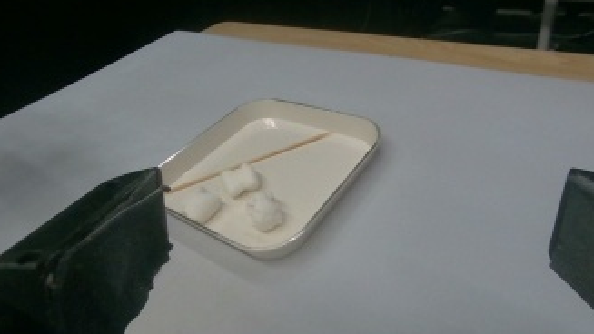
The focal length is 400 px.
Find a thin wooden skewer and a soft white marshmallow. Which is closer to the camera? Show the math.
Thin wooden skewer: pixel (307, 140), depth: about 34.3 cm
Soft white marshmallow: pixel (204, 202), depth: about 28.4 cm
Depths: 28.4 < 34.3
Answer: soft white marshmallow
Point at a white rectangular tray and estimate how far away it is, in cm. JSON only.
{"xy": [306, 175], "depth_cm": 30.9}
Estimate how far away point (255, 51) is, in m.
0.525
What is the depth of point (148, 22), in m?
0.935
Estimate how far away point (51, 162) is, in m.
0.393
